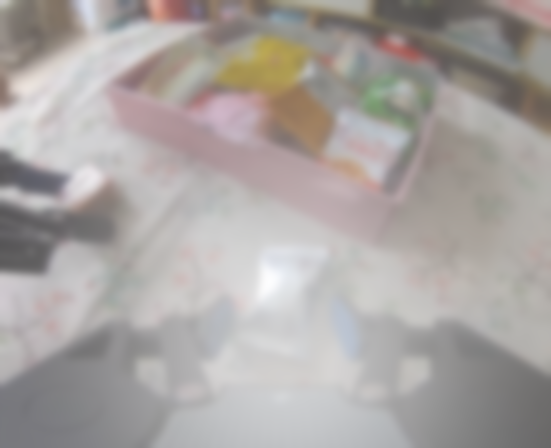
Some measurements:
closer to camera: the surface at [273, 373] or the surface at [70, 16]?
the surface at [273, 373]
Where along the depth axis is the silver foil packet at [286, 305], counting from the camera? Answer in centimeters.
15.1 centimeters
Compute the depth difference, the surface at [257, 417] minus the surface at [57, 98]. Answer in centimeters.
-24.9 centimeters
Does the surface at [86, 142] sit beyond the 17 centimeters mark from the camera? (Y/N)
Y
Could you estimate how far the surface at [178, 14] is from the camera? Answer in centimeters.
119.0 centimeters
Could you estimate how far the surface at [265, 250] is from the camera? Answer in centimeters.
17.3 centimeters
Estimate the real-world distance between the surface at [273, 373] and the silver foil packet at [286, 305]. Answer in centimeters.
3.6 centimeters
